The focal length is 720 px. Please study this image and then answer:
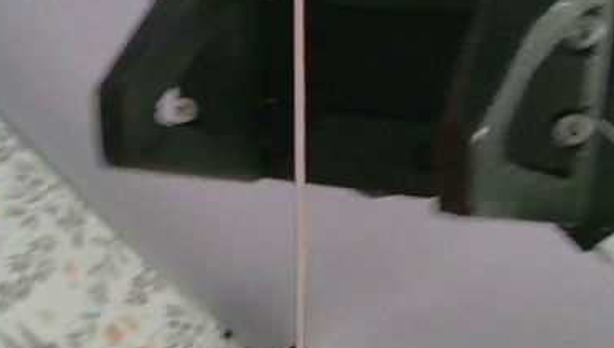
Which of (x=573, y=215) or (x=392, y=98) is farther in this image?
(x=392, y=98)

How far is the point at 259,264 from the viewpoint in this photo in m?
0.793

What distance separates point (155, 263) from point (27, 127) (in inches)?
7.58

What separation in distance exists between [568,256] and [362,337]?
24.0 centimetres

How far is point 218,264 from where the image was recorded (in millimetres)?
801

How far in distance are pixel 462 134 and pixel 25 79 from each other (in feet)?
2.371

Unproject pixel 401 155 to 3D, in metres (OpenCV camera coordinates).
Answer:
(0.024, -0.005, 0.180)

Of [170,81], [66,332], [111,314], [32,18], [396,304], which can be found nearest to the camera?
[170,81]

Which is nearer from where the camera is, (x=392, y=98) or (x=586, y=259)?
(x=392, y=98)

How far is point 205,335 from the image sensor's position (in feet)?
2.413

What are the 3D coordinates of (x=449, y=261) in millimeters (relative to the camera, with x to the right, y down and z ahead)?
(148, 90, 753)

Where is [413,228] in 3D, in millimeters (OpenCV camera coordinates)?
(109, 55, 744)

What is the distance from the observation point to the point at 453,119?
108 mm

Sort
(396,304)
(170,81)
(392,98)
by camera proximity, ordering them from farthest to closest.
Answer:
(396,304) > (392,98) > (170,81)

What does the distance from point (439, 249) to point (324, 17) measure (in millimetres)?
597

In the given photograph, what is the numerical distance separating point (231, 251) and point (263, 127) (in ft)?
2.027

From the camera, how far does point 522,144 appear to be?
5.87 inches

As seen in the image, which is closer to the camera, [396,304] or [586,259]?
[586,259]

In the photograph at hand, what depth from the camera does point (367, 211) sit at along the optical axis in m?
0.744

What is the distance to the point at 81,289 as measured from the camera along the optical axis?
64.5cm

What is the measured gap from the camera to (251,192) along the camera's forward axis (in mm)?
757

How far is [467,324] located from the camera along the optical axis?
782 millimetres

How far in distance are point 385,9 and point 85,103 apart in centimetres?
63.0
